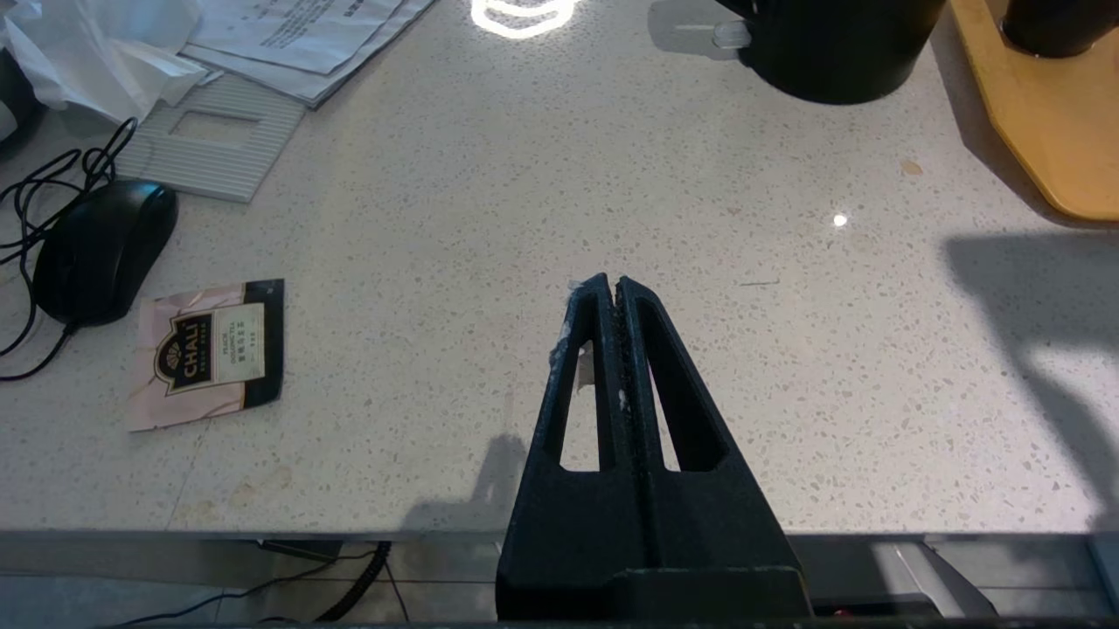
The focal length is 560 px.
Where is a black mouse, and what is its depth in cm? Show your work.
Location: (110, 232)
Opposite edges: (59, 321), (139, 181)
Span in the image = √((139 − 59)² + (321 − 181)²) = 161 px
True span ≈ 11.3 cm
Depth = focal length × true span ÷ span in the image = 560 × 11.3 ÷ 161 = 39.3 cm
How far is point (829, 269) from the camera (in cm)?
36.5
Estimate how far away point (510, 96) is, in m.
0.456
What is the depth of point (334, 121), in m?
0.455
